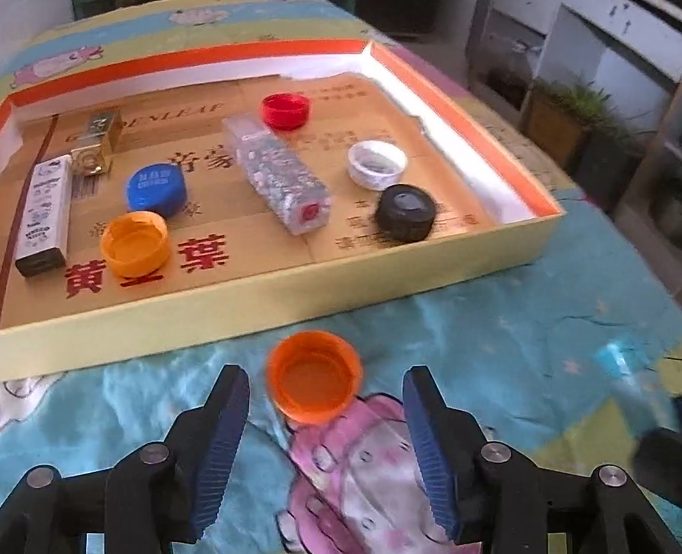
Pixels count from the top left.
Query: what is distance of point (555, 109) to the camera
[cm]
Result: 112.4
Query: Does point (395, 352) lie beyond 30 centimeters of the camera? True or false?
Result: false
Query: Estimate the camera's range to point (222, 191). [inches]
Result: 7.5
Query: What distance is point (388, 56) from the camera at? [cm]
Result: 27.2
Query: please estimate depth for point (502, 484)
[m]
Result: 0.066
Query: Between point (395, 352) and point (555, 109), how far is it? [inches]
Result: 52.5
